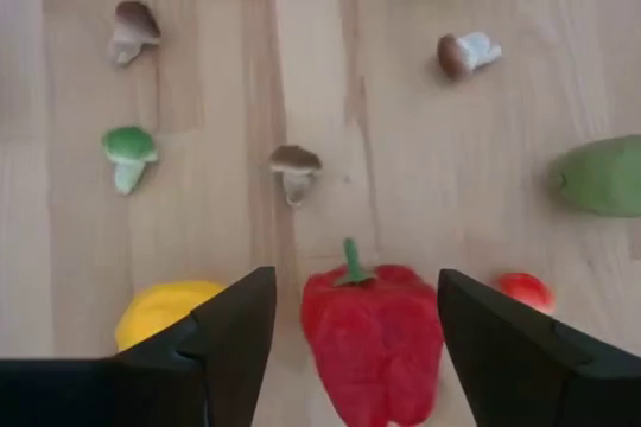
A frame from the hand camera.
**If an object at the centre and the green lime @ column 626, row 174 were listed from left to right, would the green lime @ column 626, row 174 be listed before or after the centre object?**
After.

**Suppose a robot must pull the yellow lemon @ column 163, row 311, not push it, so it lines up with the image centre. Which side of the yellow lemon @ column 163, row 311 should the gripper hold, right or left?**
Right.

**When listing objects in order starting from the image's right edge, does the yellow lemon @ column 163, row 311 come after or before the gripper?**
After.

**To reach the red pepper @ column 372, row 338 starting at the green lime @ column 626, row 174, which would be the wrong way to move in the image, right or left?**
Right.

